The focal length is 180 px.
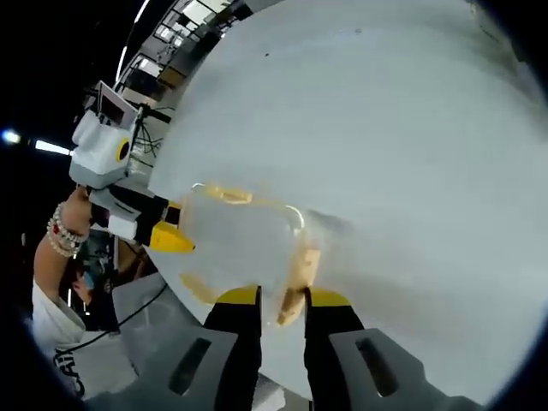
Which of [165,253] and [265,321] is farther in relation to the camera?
[165,253]

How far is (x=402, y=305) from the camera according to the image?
0.126 metres

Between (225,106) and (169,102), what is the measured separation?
4747mm

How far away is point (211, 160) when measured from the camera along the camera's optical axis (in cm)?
32.8

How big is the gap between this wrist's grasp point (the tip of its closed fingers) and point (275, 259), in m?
0.087

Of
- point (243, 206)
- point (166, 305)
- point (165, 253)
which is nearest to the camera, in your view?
point (243, 206)

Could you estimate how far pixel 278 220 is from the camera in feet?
0.720

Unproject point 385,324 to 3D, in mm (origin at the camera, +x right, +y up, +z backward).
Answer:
(105, -116, -130)

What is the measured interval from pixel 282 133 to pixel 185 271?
0.321m

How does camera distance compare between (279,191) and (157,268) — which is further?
(157,268)

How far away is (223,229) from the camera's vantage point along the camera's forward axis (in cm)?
27.2

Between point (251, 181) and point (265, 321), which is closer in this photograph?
point (265, 321)

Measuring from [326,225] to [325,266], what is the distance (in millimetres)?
43

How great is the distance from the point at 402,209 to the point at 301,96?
0.690 ft

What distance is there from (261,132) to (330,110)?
11.2 cm

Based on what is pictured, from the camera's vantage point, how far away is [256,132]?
0.270 metres

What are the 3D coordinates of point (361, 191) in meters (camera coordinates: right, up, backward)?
(0.083, 0.017, -0.171)

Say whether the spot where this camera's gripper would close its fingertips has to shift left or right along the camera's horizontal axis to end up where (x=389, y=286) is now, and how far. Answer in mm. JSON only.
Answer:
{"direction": "right", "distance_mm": 93}

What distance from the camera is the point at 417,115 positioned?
142 millimetres

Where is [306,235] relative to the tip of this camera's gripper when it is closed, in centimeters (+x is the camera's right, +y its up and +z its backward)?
(1.7, 2.6, -6.9)

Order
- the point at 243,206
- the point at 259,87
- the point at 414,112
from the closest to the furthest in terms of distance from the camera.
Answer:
the point at 414,112, the point at 243,206, the point at 259,87

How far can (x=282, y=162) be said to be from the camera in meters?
0.232

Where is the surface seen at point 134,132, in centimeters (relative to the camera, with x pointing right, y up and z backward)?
(-56.1, 29.5, -48.5)

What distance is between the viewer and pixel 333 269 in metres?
0.173

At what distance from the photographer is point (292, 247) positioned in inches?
7.99

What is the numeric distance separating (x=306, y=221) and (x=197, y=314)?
0.942ft

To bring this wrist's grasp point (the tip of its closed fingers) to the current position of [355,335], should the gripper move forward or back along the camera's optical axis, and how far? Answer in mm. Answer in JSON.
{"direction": "back", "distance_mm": 71}
